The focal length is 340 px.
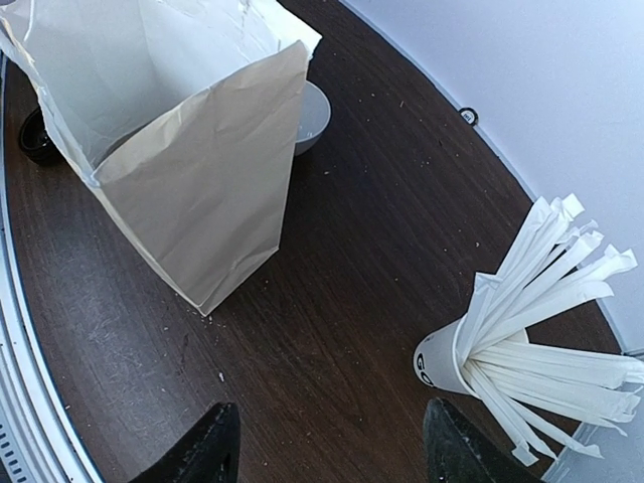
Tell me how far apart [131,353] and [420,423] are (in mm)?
321

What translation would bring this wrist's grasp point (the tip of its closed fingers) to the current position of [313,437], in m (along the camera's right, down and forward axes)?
(-0.016, 0.148, 0.217)

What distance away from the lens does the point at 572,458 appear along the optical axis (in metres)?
0.341

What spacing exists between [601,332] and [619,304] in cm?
6.6

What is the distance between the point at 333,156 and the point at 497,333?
0.298m

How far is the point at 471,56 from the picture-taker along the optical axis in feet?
1.619

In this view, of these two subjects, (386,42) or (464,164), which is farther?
(386,42)

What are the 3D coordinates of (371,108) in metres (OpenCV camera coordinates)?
(0.069, -0.201, 0.496)

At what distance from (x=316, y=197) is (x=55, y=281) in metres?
0.337

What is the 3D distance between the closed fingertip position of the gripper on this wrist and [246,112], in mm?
126

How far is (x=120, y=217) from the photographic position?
12.4 centimetres

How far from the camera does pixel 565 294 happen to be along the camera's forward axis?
21.0 centimetres

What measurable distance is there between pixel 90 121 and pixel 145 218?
22.7 cm

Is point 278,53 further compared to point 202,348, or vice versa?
point 202,348

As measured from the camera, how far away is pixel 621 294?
0.425m

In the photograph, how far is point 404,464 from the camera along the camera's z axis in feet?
1.022

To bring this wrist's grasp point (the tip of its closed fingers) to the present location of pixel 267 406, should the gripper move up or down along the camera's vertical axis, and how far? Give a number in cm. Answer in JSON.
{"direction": "down", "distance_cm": 11.4}

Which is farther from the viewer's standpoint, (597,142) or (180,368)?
(597,142)

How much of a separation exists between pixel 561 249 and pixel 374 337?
222mm

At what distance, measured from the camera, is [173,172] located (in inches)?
5.13

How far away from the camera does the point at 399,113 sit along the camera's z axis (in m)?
0.505

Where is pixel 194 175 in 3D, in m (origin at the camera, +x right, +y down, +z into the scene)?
(-0.060, -0.029, 0.144)

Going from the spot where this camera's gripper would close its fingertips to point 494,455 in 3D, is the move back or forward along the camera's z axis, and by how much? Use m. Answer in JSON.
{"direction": "back", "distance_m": 0.033}

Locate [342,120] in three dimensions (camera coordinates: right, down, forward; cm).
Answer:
(2.2, -17.2, 47.4)

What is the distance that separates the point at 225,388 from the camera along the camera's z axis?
1.024 feet

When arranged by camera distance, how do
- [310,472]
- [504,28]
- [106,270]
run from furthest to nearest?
1. [504,28]
2. [106,270]
3. [310,472]

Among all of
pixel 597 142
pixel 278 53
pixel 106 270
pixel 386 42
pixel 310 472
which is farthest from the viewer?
pixel 386 42
